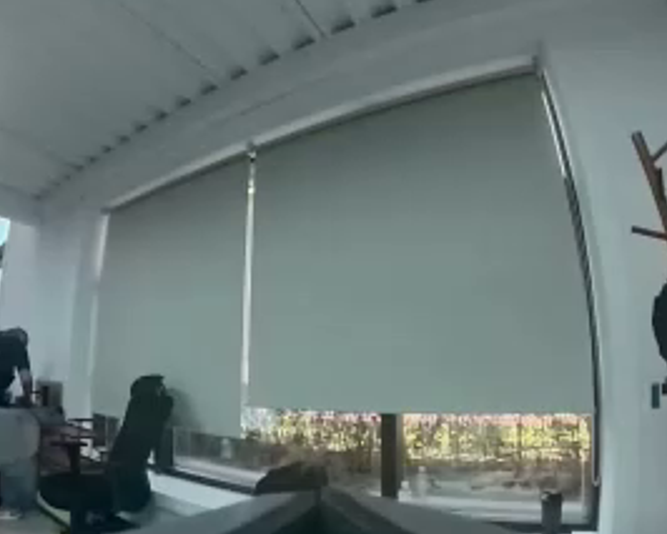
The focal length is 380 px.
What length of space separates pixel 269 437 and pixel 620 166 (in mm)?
2141

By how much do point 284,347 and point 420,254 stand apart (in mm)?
837

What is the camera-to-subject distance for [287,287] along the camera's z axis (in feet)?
6.628

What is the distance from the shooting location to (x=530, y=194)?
1586 millimetres

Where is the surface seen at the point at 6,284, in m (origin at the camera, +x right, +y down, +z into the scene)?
(-3.753, 0.119, 3.532)

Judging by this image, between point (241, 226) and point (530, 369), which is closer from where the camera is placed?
point (530, 369)

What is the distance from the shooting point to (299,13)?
1.805 meters

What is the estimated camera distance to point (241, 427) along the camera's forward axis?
1944mm

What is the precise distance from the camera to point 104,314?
108.97 inches

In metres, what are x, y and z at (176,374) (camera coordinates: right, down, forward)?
(-1.005, 0.680, 2.248)

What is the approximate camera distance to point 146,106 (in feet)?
7.753

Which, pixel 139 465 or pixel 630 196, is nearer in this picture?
pixel 630 196

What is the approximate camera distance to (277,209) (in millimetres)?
2181

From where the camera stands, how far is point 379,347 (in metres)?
1.711

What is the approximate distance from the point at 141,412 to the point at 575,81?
2839 millimetres

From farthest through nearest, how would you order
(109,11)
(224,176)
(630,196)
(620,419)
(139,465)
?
1. (224,176)
2. (139,465)
3. (109,11)
4. (630,196)
5. (620,419)

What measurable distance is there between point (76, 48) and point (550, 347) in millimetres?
2812

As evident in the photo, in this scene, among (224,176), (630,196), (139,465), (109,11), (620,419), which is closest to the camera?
(620,419)

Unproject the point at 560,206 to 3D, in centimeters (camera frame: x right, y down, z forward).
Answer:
(97.9, -27.4, 151.8)

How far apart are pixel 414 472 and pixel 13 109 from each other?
3.353 metres

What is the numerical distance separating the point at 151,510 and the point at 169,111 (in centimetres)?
261.7

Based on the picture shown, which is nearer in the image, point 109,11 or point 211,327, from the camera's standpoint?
point 109,11

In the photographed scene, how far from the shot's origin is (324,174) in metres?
2.084
